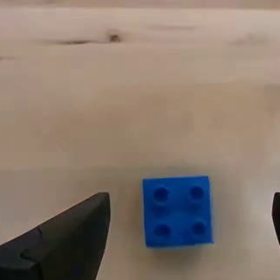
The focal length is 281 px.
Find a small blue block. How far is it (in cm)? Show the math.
Location: (177, 212)
Opposite edges: (175, 176), (178, 246)
Apparent span = √((178 - 175)² + (246 - 176)²) = 70 px
Real span ≈ 3.1 cm
Depth = focal length × real span / apparent span = 281 × 3.1 / 70 = 12.4 cm
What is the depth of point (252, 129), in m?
0.155
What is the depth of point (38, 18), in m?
0.152
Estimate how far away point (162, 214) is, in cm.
12.5
